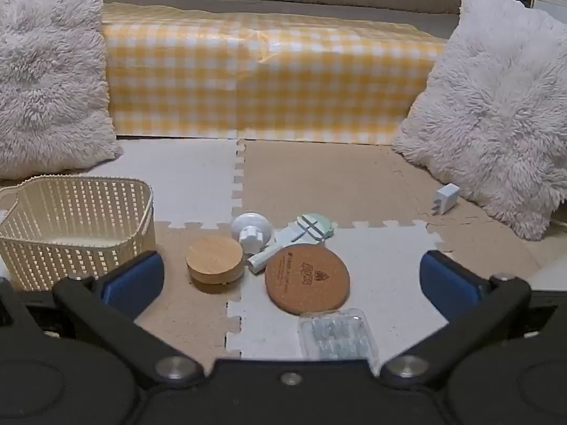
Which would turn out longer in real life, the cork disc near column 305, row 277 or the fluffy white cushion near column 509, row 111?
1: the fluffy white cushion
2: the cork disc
1: the fluffy white cushion
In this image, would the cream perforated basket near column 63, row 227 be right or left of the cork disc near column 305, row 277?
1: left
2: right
1: left
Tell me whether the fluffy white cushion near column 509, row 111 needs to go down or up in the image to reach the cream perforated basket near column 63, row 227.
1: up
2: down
2: down
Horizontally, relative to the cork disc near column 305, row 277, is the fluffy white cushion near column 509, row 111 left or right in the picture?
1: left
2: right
2: right
